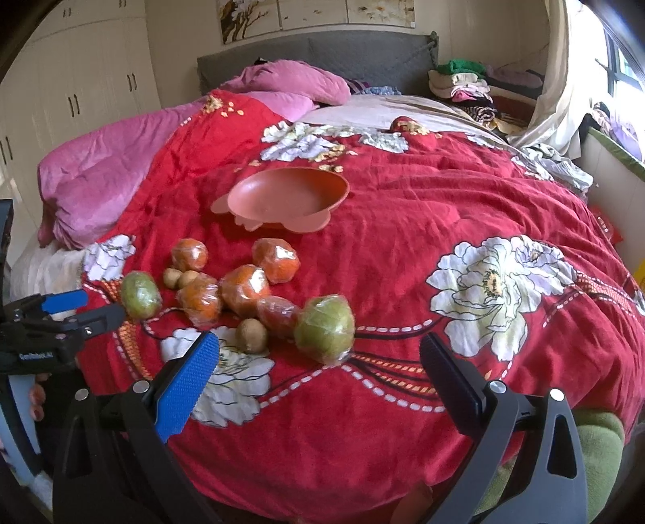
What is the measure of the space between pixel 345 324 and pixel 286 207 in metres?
0.199

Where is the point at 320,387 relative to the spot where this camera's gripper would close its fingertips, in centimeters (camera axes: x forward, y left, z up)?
(1.8, 0.1, -4.2)

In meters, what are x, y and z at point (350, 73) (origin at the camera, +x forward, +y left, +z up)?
(1.544, -0.250, 1.553)

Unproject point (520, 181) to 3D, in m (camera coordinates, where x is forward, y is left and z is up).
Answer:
(0.306, -0.351, 0.148)

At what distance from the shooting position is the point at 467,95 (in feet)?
3.659

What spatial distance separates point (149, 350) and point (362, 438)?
18.6cm

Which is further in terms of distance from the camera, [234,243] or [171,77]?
[171,77]

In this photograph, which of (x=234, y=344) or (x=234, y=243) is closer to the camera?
(x=234, y=344)

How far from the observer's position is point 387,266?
21.0 centimetres

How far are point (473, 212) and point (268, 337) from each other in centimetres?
27.7

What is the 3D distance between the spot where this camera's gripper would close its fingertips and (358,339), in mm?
50

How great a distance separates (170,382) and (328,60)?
7.296 feet

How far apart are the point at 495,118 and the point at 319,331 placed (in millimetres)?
1805

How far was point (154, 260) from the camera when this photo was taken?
9.74 inches

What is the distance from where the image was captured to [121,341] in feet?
0.591

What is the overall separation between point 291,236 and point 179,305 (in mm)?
135

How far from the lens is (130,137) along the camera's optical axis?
0.380 m

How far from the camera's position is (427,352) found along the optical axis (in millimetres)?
95

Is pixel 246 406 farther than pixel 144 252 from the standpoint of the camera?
No

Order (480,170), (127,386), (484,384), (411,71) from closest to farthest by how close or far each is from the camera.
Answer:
1. (484,384)
2. (127,386)
3. (480,170)
4. (411,71)

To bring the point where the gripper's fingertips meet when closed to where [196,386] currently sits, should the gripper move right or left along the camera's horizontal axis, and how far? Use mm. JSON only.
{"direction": "left", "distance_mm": 51}

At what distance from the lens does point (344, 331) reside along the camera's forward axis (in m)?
0.150

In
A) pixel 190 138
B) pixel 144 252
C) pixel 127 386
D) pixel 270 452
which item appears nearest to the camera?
pixel 270 452

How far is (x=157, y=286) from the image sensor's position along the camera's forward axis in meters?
0.227

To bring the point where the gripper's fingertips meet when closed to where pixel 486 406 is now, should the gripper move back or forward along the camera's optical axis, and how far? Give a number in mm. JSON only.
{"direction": "back", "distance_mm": 74}

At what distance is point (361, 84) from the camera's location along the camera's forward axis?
1447 mm

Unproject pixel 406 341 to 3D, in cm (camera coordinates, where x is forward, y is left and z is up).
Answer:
(16.1, -6.1, -5.3)
